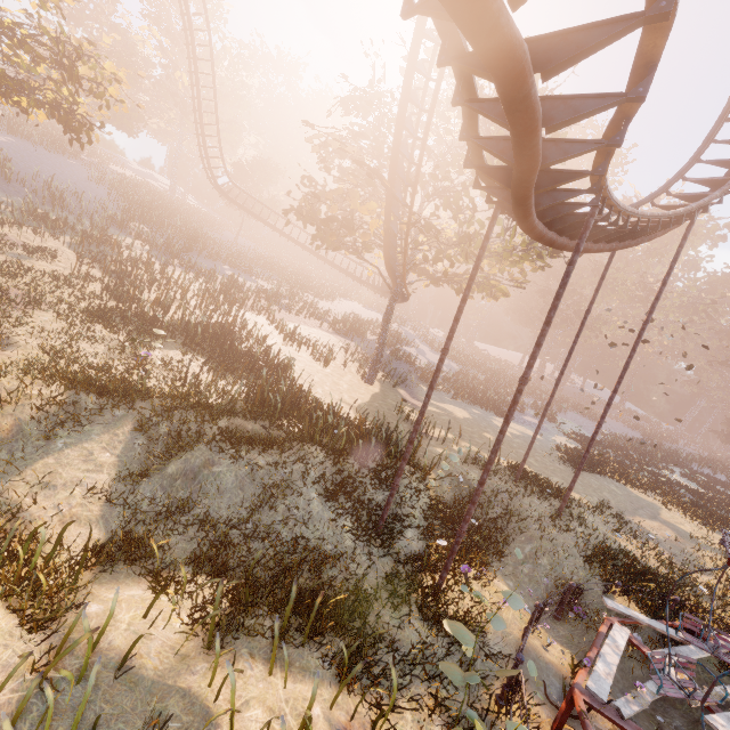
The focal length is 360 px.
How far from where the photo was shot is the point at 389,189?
16297mm

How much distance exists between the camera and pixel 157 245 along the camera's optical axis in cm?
2725

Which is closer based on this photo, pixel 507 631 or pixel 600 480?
pixel 507 631

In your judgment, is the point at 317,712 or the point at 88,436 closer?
the point at 317,712

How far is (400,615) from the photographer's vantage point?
805 cm

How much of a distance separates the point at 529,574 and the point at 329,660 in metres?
7.57

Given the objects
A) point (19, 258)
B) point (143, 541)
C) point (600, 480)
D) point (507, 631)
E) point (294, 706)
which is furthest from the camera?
point (600, 480)

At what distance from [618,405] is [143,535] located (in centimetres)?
8621

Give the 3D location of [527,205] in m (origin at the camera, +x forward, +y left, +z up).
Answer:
(6.27, -2.79, 2.73)

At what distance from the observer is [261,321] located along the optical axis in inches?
982

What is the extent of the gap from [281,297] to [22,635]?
91.6 ft

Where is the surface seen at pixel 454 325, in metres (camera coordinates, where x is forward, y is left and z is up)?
(9.40, -2.31, 1.01)

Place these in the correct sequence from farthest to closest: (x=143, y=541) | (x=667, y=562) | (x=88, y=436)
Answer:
(x=667, y=562) > (x=88, y=436) > (x=143, y=541)

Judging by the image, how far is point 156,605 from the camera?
668 cm

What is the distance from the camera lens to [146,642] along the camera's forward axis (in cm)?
597

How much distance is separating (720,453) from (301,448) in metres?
77.7

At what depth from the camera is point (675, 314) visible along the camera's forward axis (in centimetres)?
5859

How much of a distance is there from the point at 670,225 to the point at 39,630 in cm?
1739

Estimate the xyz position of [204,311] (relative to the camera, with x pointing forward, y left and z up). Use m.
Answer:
(20.58, 9.04, 2.99)

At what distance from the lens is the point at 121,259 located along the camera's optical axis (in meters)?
20.7

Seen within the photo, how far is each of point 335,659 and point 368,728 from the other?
1.11 meters

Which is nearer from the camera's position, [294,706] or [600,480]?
[294,706]

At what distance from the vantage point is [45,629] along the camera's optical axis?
5227 mm
